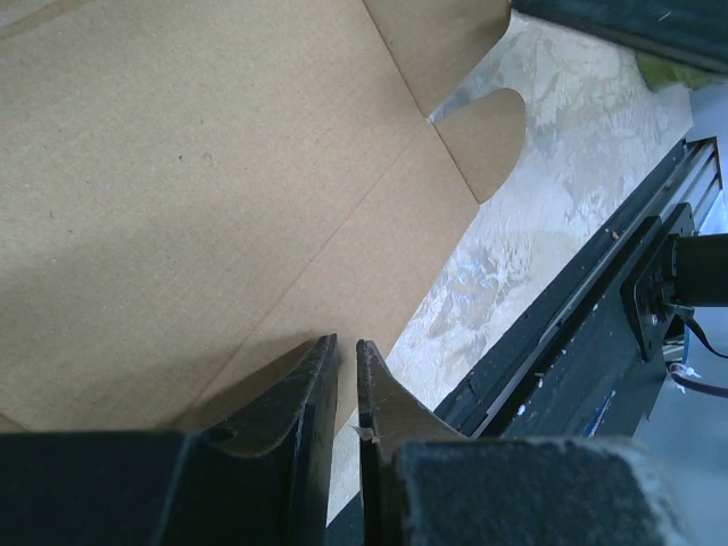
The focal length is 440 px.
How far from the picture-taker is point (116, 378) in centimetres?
10.9

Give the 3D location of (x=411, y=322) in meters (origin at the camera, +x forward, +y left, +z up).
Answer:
(0.183, -0.016, -0.019)

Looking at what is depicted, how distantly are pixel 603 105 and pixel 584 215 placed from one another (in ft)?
0.323

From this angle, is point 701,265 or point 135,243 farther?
point 701,265

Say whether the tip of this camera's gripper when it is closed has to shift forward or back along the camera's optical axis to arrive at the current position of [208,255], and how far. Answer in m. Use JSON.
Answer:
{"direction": "back", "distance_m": 0.022}

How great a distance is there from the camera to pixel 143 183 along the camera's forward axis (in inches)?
4.51

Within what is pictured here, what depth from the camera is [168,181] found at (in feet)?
0.390

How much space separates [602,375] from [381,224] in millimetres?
220

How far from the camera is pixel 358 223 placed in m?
0.165

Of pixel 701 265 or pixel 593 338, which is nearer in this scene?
pixel 593 338

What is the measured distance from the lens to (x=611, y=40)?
129mm

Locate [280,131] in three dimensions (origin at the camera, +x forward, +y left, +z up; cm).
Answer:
(14.3, 2.9, 4.7)

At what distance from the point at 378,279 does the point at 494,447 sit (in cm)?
13.9

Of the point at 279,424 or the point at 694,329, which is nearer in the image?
the point at 279,424

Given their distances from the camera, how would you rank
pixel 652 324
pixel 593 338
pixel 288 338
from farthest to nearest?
1. pixel 652 324
2. pixel 593 338
3. pixel 288 338

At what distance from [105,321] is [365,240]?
0.090 meters

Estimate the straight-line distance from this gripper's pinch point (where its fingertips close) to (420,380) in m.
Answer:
0.051

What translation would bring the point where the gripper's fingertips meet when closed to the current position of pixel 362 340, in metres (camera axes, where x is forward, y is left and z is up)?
(0.008, -0.005, 0.002)

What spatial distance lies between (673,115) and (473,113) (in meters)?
0.390

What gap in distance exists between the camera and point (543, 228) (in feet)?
0.865

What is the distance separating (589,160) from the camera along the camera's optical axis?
315 millimetres

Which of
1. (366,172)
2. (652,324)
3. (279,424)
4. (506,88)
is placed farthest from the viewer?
(652,324)

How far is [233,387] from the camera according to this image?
13.1 centimetres

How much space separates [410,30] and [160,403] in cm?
15.8

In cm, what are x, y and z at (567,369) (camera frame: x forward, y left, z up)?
(27.1, -12.0, -5.7)

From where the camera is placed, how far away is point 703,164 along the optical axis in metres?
0.541

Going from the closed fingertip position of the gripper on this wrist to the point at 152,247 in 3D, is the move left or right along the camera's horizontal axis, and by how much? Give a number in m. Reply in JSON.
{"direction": "left", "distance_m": 0.049}
